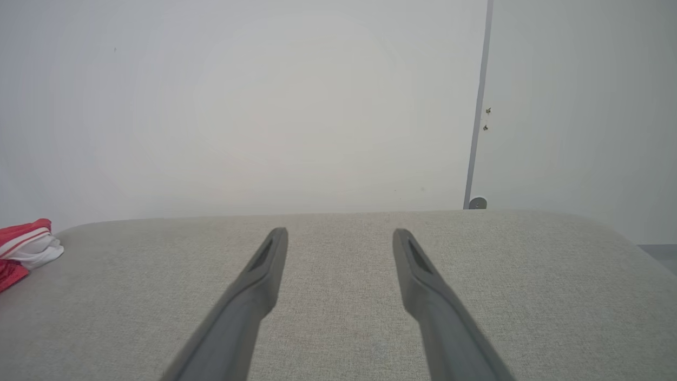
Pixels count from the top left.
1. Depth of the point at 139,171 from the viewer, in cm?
68.1 centimetres.
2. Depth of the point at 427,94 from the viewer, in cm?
55.7 centimetres.
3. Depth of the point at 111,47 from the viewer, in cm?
56.1 centimetres.
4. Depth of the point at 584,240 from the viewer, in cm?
35.6 centimetres.
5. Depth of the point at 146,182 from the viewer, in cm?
69.2 centimetres.
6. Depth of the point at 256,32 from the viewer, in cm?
53.3 centimetres.
